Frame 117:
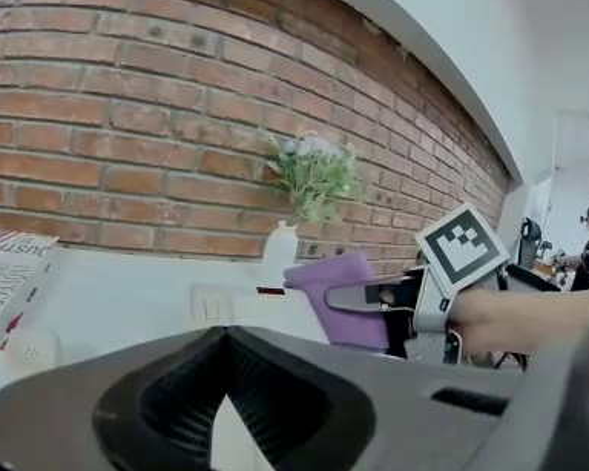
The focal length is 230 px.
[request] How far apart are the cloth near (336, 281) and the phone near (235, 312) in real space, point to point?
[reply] 130 millimetres
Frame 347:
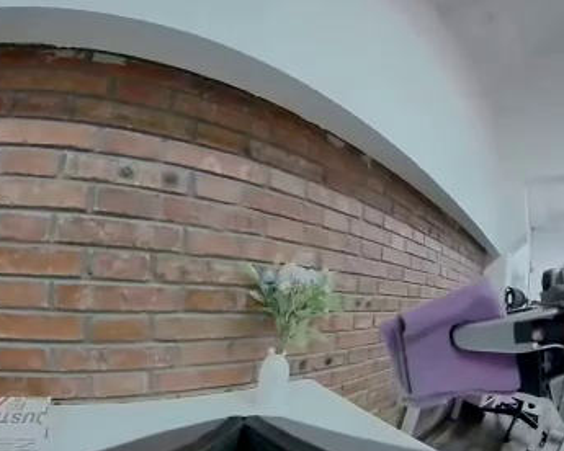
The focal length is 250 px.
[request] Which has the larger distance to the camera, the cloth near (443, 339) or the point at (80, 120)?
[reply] the point at (80, 120)
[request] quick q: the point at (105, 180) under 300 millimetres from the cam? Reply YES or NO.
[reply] NO
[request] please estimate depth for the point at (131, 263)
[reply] 401 millimetres
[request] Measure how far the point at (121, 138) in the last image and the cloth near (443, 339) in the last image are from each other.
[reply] 582 millimetres
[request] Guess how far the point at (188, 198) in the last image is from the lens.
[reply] 488 millimetres
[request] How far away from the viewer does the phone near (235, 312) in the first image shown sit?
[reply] 250 millimetres
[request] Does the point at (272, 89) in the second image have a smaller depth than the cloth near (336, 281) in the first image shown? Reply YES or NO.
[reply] NO
